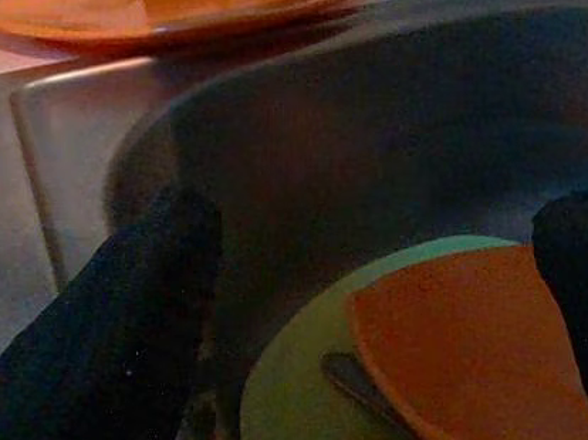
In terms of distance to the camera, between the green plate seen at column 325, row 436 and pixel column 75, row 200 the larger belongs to the green plate seen at column 325, row 436.
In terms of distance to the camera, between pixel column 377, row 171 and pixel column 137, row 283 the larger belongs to pixel column 377, row 171.
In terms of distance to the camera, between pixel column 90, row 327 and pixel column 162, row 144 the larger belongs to pixel column 162, row 144.
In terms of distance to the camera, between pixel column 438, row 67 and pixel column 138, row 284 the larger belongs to pixel column 438, row 67.
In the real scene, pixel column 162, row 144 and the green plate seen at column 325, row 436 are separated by 0.159 meters, point to point.
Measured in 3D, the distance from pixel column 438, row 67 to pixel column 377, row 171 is 0.073 meters.
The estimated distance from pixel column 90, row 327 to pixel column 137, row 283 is 0.008 meters.
